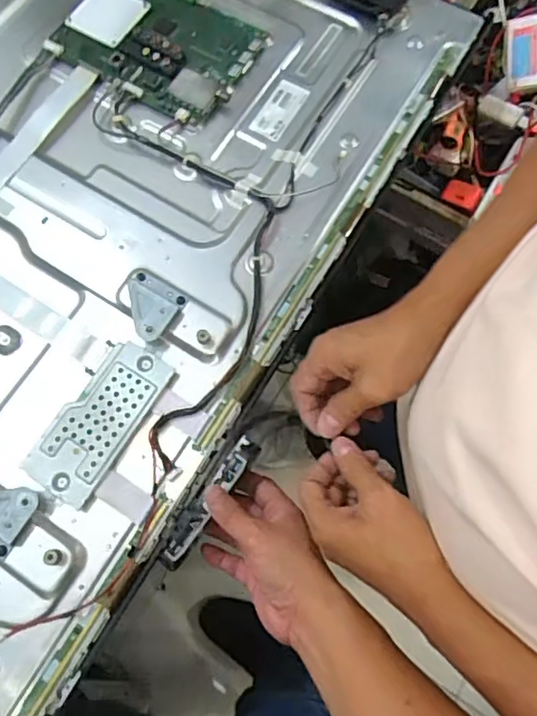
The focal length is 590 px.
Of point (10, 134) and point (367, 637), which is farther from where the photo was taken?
point (10, 134)

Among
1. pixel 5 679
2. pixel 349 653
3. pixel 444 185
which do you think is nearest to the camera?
pixel 349 653

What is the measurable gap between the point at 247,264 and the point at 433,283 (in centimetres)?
21.3

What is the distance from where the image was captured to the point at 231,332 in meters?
0.555

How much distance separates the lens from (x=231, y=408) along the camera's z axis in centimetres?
54.5

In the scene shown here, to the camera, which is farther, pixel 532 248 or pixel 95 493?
pixel 95 493

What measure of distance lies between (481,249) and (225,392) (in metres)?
0.255

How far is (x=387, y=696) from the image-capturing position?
0.368 meters

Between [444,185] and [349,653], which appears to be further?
[444,185]

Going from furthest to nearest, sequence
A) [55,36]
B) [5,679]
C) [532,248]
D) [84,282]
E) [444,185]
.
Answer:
[444,185] > [55,36] > [84,282] > [5,679] > [532,248]

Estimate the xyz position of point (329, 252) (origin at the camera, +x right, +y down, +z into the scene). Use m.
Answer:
(0.061, -0.107, 0.584)

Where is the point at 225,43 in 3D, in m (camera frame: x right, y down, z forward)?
(-0.049, -0.361, 0.637)

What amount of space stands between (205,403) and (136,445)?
7.1 centimetres

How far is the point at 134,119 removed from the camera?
24.20 inches

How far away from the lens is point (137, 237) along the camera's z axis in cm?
57.9

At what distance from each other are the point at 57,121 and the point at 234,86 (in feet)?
0.654

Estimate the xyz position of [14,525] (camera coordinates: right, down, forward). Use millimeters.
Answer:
(-210, 136, 494)

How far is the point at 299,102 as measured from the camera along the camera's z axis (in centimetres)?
63.0

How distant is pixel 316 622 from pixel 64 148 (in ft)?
1.697

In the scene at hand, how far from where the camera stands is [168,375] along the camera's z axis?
54.2cm

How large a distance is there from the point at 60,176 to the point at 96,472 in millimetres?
308

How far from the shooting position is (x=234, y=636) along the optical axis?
3.985 feet

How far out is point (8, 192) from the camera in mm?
586
